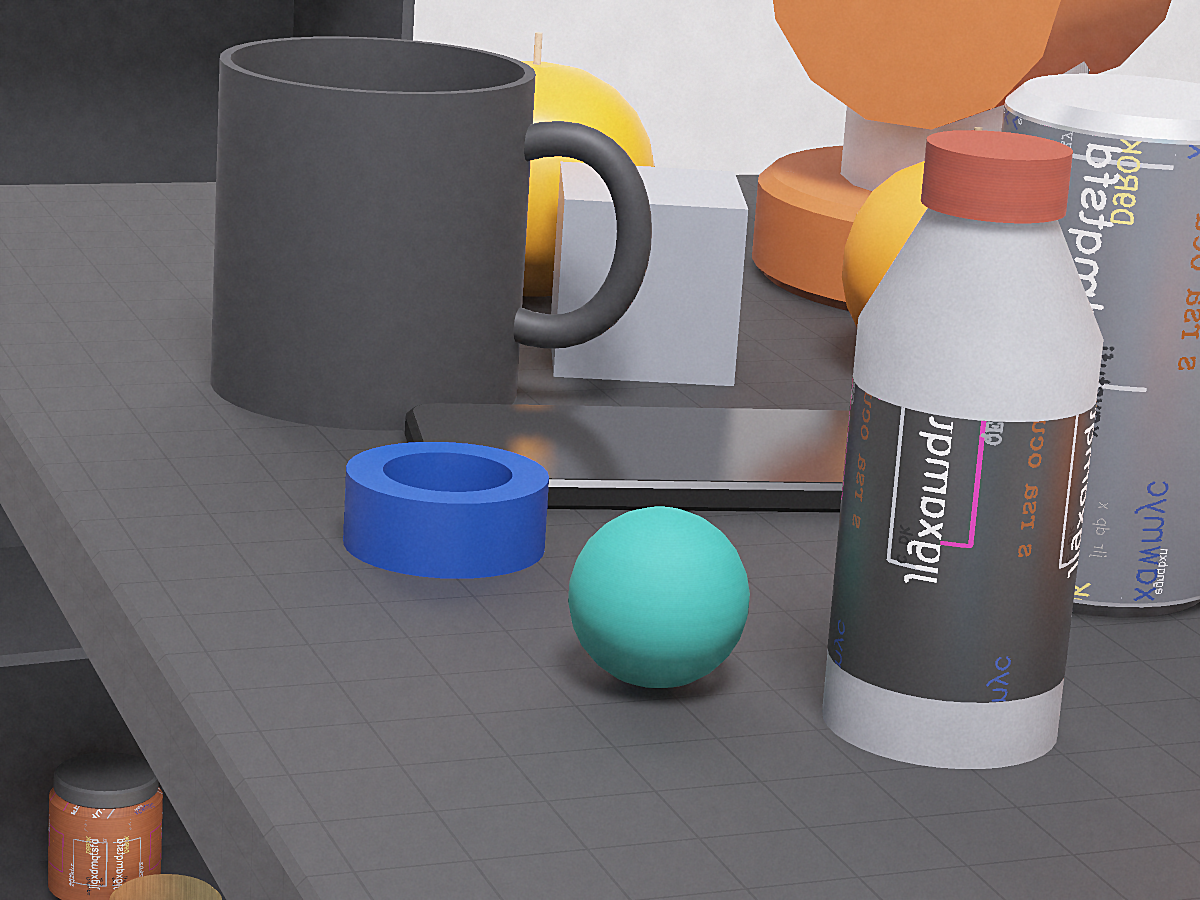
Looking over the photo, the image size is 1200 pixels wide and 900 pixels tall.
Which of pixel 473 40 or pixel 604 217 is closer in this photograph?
pixel 604 217

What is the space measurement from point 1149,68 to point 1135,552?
10.295 feet

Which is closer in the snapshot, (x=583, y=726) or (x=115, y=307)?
(x=583, y=726)

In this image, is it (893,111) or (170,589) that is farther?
(893,111)

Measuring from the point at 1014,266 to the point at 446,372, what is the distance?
0.868 ft

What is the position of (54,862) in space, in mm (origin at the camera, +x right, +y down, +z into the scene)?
(-421, 319, 2361)

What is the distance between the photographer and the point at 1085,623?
0.733 metres

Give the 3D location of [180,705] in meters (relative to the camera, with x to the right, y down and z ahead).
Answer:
(-0.090, 0.055, 0.654)

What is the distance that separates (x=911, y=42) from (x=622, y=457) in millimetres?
242

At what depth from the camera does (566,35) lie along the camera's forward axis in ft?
11.254

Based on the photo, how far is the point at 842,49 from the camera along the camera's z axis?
1.001m

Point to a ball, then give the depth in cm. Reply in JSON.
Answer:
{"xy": [658, 597], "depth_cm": 65.1}

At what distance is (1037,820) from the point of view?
24.31 inches

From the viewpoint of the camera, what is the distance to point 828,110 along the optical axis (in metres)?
3.602

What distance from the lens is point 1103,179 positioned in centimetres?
70.6

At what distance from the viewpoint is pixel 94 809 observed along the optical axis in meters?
2.334

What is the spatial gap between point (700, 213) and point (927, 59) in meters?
0.129

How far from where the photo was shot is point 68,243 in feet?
3.388

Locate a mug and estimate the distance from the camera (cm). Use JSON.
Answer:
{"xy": [390, 228], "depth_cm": 83.1}
